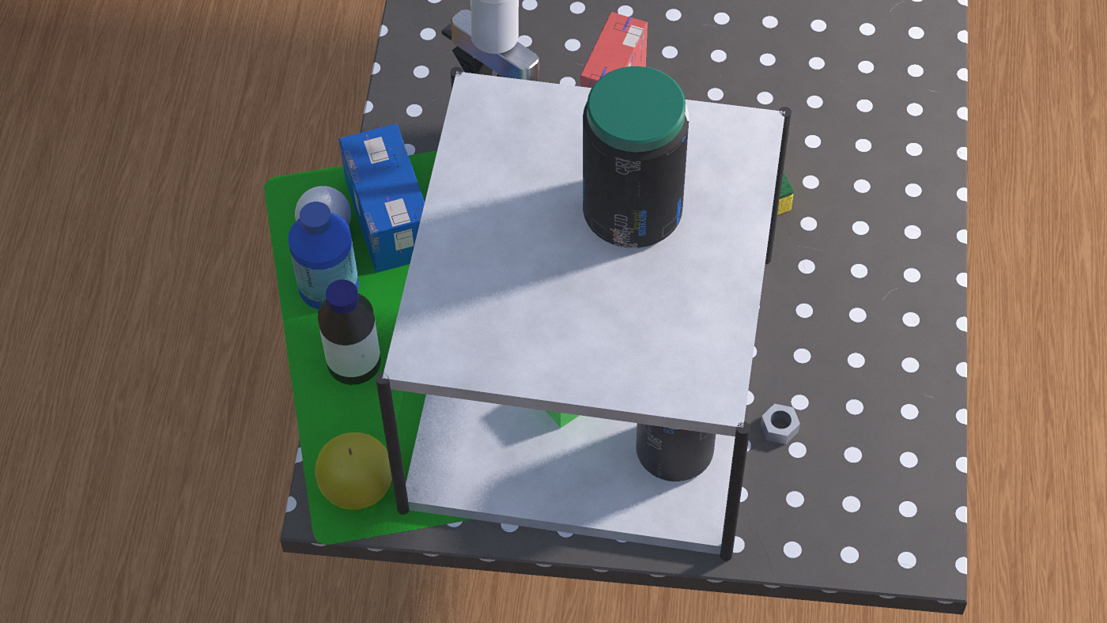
(1) Which is closer to where the photo was taken from, the box at (383,194) or the jar at (634,156)?
Solution: The jar
(2) The bottle at (349,334) is how far from the camera? Report lengths in metres.
Solution: 1.96 m
(3) The point at (495,149) nearer to the lens than the point at (1014,441)? (yes/no)
Solution: Yes
